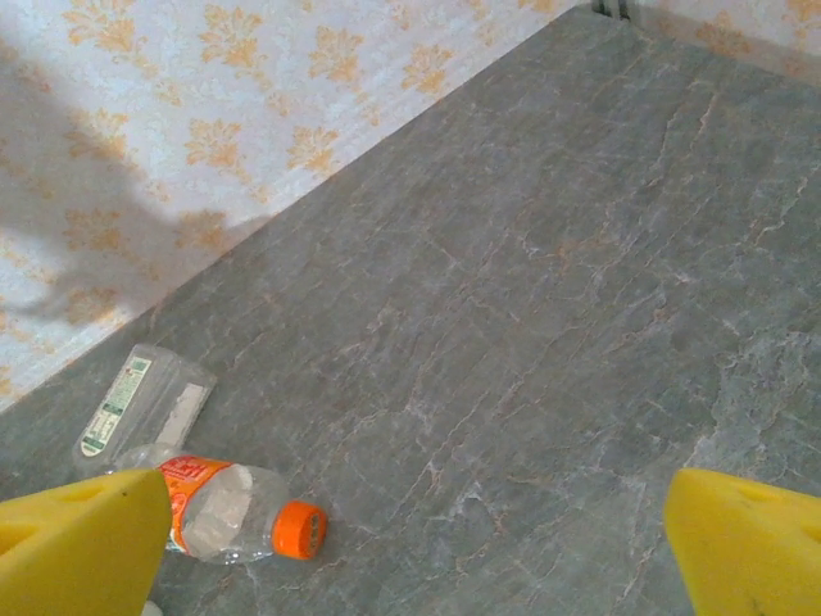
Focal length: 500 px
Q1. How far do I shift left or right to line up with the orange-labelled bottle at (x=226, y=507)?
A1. left: 114 mm

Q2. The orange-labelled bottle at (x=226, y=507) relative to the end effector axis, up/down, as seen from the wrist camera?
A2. down: 168 mm

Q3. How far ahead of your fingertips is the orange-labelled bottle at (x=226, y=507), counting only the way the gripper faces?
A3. 147 mm

